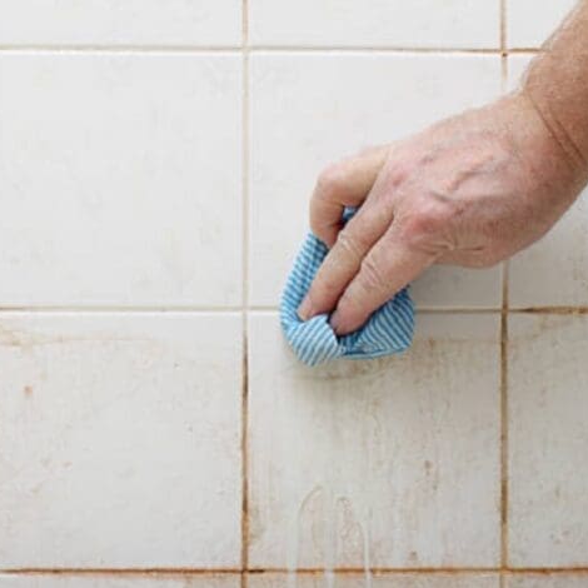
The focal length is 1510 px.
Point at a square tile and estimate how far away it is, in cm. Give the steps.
Pixel: (377, 452)
Opposite edges: (252, 492), (497, 409)
Size in pixels = √((497 - 252)² + (492 - 409)²) = 259 px
True size ≈ 15.1 cm
Depth = focal length · true size / size in pixels = 1510 · 15.1 / 259 = 88.0 cm
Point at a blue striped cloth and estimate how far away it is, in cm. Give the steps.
Pixel: (318, 328)
Opposite edges: (284, 289), (404, 349)
Size in pixels = √((404 - 284)² + (349 - 289)²) = 134 px
True size ≈ 7.5 cm
Depth = focal length · true size / size in pixels = 1510 · 7.5 / 134 = 84.5 cm
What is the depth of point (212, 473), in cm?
87.9
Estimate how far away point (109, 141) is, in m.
0.877
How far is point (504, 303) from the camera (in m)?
0.882
